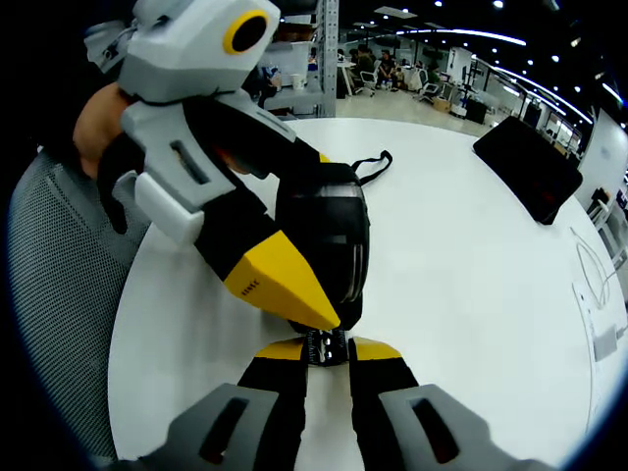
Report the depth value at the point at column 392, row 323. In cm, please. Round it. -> 13
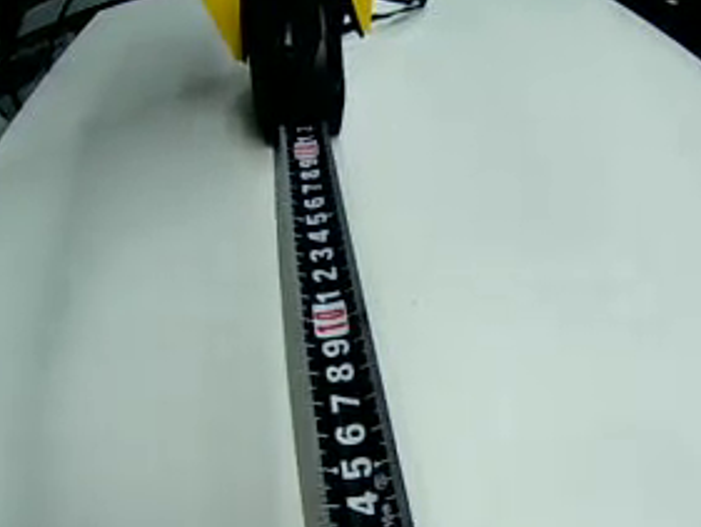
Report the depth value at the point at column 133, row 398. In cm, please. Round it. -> 16
